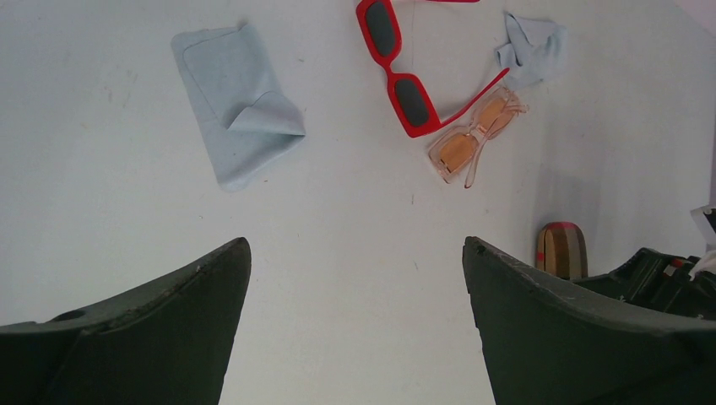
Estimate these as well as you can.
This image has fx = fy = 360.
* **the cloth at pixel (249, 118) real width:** 7.5 centimeters
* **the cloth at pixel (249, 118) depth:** 30.6 centimeters
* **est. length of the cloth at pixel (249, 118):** 12.2 centimeters
